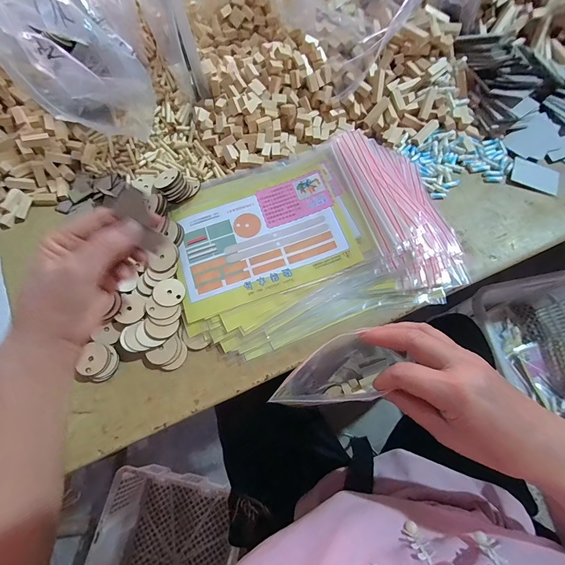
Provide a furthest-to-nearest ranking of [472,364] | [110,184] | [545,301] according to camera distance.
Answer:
[545,301] → [110,184] → [472,364]

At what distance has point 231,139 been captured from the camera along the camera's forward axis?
416 millimetres

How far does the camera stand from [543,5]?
1.499 feet

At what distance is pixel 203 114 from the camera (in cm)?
43.1

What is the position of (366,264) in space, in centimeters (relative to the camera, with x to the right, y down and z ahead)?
(9.3, -2.0, 34.6)

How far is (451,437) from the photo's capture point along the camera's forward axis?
23.2cm

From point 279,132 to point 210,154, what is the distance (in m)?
0.099

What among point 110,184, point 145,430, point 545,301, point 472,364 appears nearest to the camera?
point 472,364

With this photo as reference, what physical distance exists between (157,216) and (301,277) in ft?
0.627

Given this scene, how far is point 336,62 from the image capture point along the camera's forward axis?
0.436 m

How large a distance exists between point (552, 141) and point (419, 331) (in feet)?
1.286

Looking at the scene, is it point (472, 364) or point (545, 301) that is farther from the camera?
point (545, 301)

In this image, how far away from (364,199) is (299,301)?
0.457ft

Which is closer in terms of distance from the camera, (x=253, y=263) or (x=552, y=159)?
(x=253, y=263)

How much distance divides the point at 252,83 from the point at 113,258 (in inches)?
12.74

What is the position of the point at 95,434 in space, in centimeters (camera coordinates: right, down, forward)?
(-19.1, 15.6, 31.9)

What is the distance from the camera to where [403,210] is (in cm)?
34.5

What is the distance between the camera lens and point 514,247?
0.384m

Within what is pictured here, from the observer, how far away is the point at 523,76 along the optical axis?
418 mm

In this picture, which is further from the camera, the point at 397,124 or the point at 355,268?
the point at 397,124

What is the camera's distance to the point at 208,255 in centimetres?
36.6

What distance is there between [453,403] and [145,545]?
108.1 centimetres

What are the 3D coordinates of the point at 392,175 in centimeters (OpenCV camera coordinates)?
(13.1, -12.7, 37.1)
